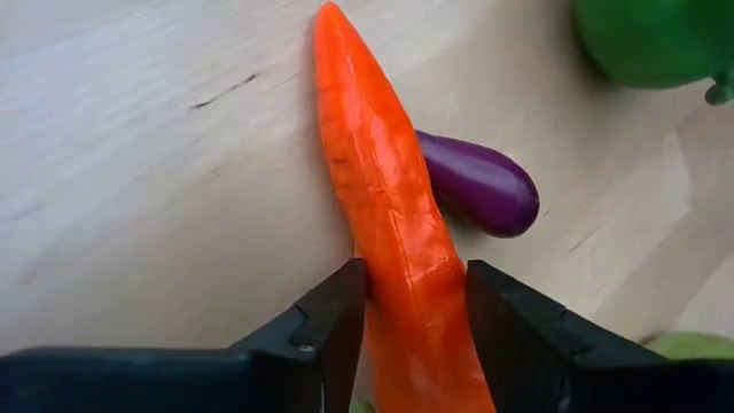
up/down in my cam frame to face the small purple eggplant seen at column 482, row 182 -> Going by the hand-eye camera, the hand must shift toward the small purple eggplant seen at column 482, row 182 up.
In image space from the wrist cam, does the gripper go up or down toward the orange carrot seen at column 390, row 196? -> For the fingers to point right at the orange carrot seen at column 390, row 196, the wrist-cam view says move up.
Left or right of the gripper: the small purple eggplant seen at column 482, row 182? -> The lateral correction needed for the small purple eggplant seen at column 482, row 182 is to the right.
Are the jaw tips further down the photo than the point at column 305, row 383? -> No.
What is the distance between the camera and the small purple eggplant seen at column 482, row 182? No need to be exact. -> The small purple eggplant seen at column 482, row 182 lies at roughly 129 millimeters from the camera.
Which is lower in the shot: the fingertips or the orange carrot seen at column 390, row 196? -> The fingertips are lower in the shot.
